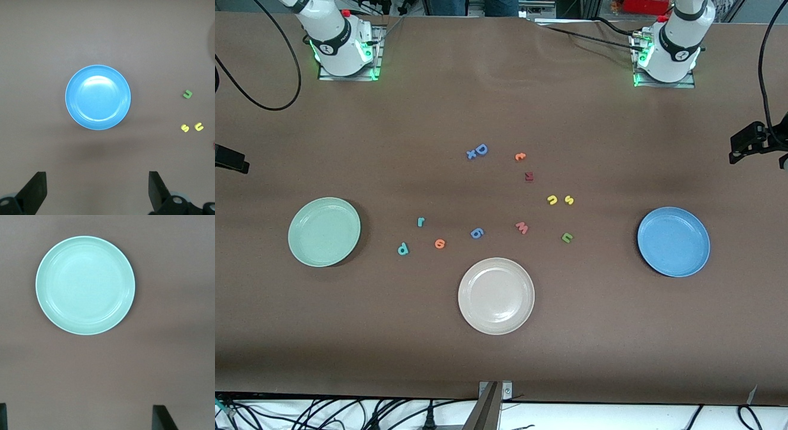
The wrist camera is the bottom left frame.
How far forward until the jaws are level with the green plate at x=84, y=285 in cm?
36.2 centimeters
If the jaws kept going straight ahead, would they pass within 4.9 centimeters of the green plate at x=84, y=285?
No
